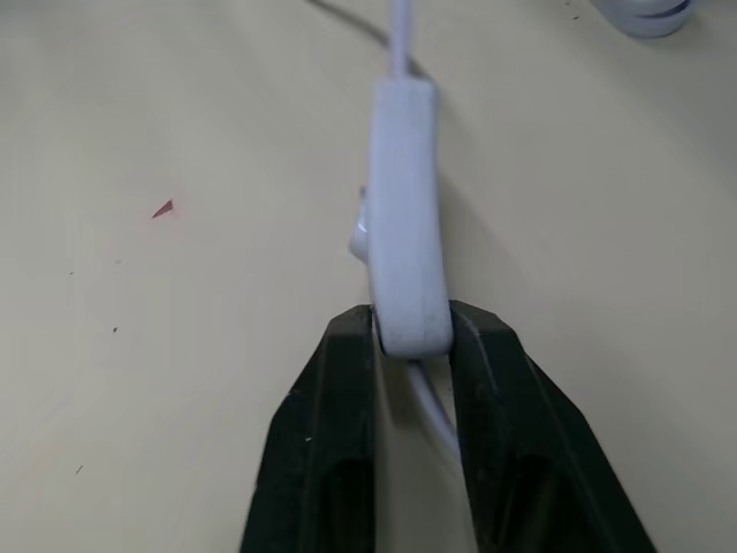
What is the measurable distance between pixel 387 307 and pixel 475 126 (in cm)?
7.8

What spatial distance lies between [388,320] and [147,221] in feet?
0.297

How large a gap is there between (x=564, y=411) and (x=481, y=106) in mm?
104

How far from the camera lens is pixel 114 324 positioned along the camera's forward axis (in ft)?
0.404

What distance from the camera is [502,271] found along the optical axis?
0.114 m

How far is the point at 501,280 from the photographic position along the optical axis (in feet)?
0.369

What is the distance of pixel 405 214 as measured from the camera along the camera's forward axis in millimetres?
87

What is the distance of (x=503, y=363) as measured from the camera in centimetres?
7.0

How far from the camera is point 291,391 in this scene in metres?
0.071

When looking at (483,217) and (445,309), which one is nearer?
(445,309)

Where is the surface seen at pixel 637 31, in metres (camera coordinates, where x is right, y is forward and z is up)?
(0.094, 0.153, 0.083)

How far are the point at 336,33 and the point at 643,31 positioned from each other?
0.344 ft

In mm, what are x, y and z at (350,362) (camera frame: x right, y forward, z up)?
(-2, 71, -13)

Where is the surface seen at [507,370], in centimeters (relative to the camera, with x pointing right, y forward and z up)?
(2.2, 6.9, -1.4)

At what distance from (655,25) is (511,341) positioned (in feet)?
0.467

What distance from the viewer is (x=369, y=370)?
0.228ft

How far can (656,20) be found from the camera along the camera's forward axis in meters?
0.149

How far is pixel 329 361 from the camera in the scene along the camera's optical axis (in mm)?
71
